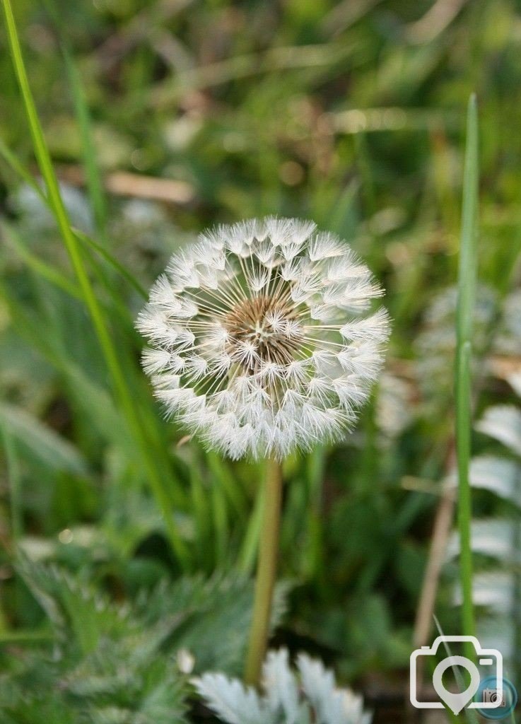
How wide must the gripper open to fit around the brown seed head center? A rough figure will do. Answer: 14 millimetres.
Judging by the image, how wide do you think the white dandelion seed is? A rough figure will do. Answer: 44 millimetres.
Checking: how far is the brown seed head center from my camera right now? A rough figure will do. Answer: 196 millimetres.
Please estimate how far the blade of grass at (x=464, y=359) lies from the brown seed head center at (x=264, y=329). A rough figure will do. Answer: 38 millimetres.
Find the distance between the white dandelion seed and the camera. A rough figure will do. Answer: 195 millimetres.
